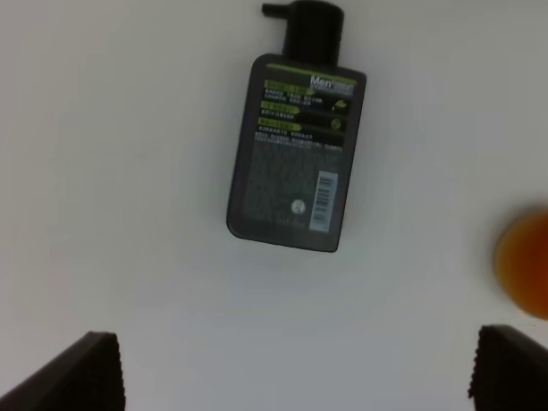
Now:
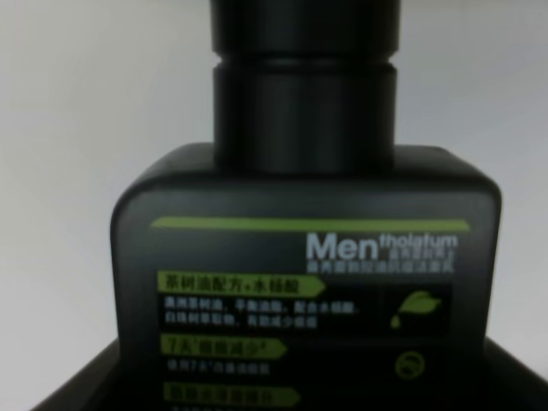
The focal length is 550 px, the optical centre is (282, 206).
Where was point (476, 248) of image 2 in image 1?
moved
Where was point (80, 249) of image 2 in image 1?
[144, 63]
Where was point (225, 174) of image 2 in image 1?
moved
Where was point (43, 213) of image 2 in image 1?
[113, 30]
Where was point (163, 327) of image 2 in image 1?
moved
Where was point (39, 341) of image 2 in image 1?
[105, 141]
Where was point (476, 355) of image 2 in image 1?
on the gripper
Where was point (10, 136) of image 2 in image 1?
out of view
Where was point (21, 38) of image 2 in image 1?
out of view
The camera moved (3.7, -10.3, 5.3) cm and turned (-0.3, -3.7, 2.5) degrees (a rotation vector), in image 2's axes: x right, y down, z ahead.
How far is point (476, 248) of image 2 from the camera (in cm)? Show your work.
Match in image 1: it moved, so can't triangulate
Depth ≈ 8.6 cm
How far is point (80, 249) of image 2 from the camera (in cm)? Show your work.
Match in image 1: (144, 63)
Lens distortion: small
With the camera's turn undone = (144, 63) rotated by (0.3, 3.7, -2.5) degrees = (175, 67)
Parallax in y = 67 − 249 = -182 px
Pixels from centre = 67 − 206 = -139 px
Depth = (focal length × move down − pixels from centre × move ahead) ÷ parallax = (550 × (-10.3) − (-139) × 5.3) ÷ (-182) = (-5665 − (-736.7)) ÷ (-182) = -4928.3 ÷ (-182) = 27.1 cm
